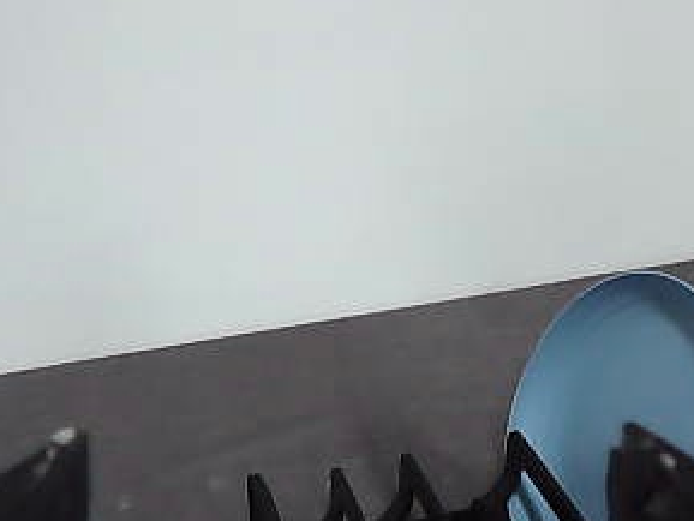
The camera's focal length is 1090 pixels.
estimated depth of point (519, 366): 35in
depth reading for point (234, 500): 30in
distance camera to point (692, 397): 25in
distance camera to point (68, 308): 36in
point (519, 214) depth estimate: 39in
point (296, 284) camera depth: 38in
